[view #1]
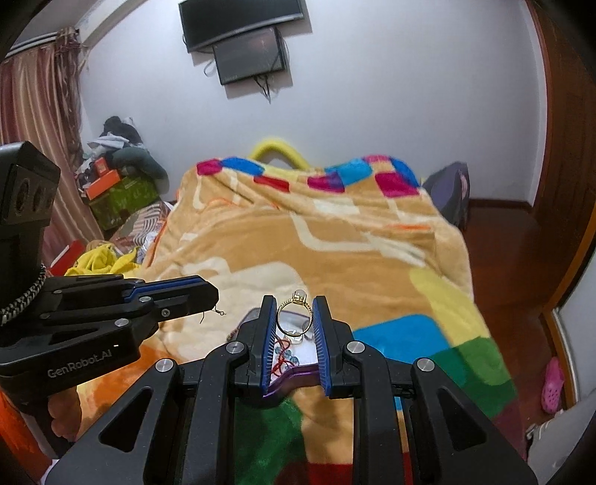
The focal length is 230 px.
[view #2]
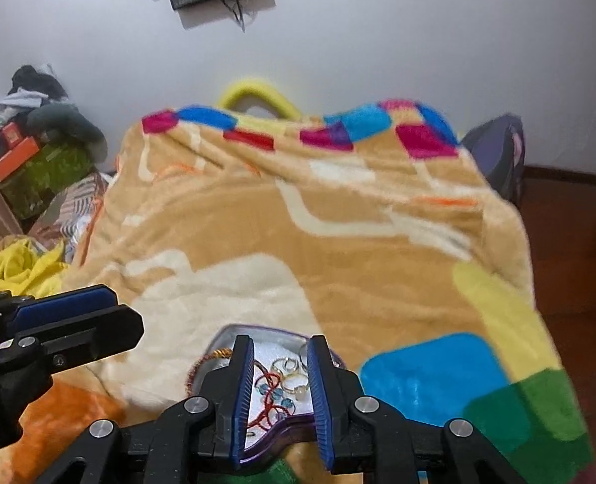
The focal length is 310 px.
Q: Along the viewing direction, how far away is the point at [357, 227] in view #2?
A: 31.2cm
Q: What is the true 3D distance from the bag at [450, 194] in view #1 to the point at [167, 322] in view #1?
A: 135.7cm
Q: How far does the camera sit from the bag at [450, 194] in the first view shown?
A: 102.8cm
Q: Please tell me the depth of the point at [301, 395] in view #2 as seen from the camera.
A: 17.0cm
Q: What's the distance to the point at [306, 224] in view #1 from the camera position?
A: 37.5cm
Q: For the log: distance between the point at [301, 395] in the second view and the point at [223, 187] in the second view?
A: 26.6cm
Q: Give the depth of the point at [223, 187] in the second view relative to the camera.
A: 36.4cm
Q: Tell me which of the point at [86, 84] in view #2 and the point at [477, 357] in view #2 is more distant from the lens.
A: the point at [86, 84] in view #2
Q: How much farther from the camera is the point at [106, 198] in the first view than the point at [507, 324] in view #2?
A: 101.6cm
